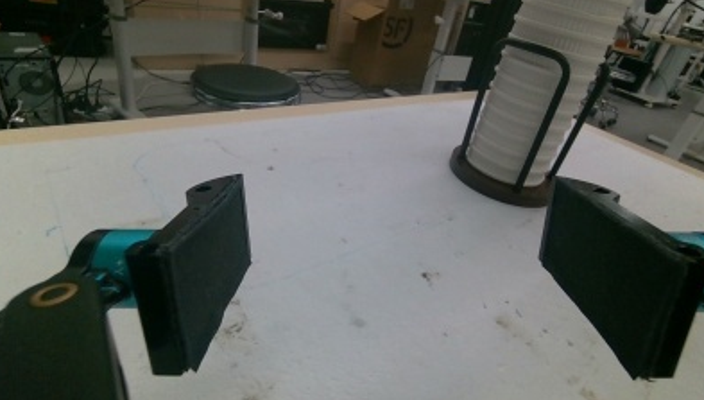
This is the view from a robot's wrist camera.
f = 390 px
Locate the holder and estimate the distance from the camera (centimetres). x=507, y=171, 34.0 cm
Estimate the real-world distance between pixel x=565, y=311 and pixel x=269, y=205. 20.6 cm
